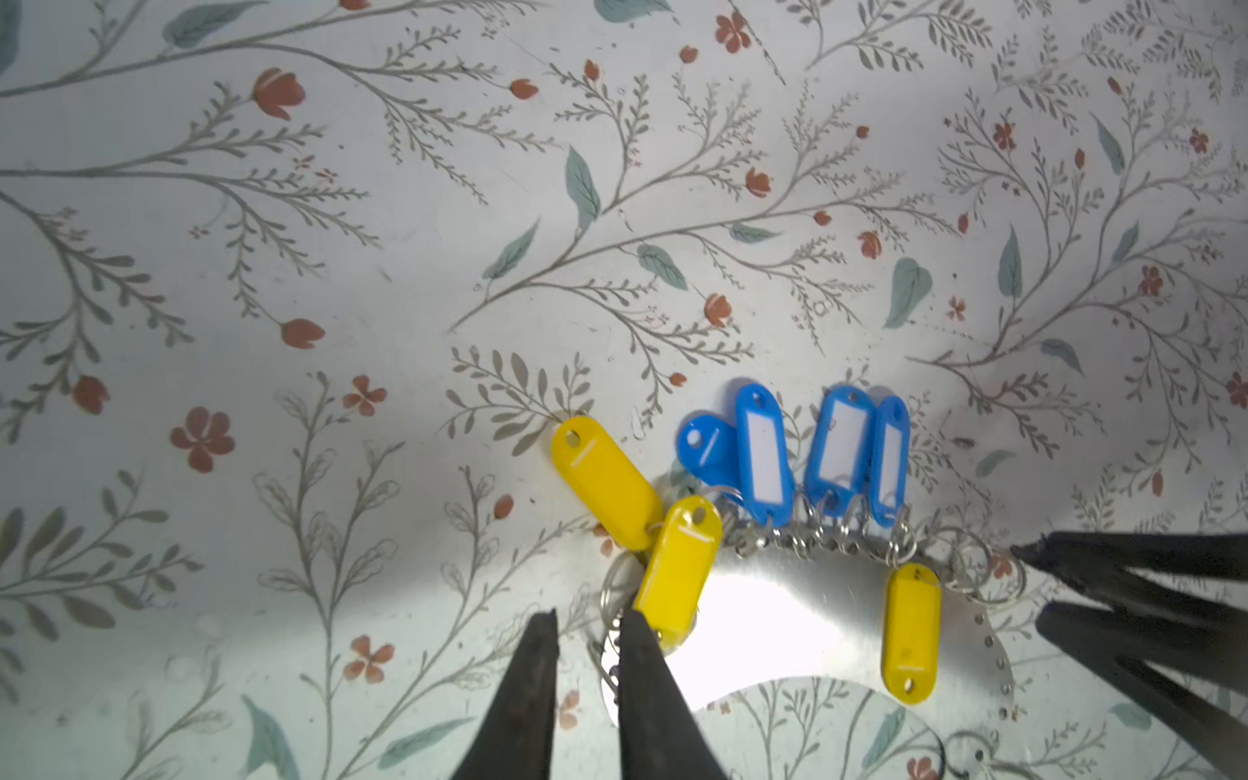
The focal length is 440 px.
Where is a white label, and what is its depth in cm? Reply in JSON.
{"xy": [842, 442], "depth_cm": 17.3}
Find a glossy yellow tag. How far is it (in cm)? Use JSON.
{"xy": [691, 537], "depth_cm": 14.7}
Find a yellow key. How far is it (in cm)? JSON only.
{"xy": [595, 467], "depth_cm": 14.7}
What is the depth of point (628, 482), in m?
0.149
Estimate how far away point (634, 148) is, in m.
0.167
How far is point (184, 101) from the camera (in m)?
0.137
